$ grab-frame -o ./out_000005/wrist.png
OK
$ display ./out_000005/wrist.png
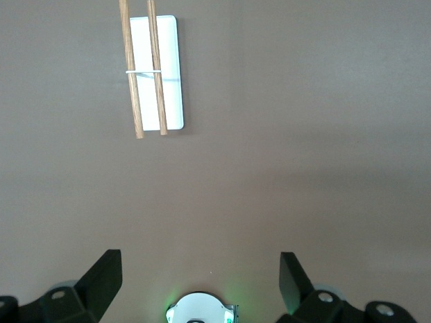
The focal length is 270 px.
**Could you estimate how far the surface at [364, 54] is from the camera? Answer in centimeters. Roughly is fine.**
58

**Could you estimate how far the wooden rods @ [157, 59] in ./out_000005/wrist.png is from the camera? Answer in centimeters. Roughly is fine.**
50

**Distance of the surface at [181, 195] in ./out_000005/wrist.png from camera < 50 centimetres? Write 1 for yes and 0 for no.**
0

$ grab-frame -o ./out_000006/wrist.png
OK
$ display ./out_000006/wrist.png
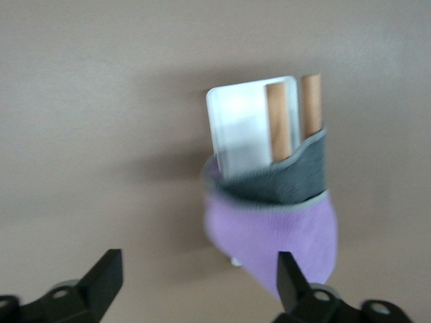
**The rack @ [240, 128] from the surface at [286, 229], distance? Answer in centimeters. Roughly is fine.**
15

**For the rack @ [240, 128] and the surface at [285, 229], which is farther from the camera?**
rack @ [240, 128]

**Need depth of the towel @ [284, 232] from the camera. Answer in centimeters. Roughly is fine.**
22

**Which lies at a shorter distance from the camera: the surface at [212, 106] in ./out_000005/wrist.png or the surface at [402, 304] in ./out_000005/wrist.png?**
surface at [212, 106] in ./out_000005/wrist.png

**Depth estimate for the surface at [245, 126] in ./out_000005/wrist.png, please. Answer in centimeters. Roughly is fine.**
62

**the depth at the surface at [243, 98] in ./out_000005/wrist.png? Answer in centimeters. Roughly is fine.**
61

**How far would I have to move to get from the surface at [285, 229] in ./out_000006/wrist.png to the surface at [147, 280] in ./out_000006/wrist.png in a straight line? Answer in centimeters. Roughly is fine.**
24

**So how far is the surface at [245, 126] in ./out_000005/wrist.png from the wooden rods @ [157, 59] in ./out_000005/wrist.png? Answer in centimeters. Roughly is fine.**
24

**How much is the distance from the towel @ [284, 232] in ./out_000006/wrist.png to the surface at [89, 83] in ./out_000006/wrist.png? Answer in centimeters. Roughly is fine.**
25

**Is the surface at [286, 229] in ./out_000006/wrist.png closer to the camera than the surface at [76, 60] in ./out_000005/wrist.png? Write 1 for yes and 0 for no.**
1

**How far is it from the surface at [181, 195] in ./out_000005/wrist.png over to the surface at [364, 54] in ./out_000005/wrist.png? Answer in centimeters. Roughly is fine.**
52

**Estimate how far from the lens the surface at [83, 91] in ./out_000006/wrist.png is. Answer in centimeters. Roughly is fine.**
30

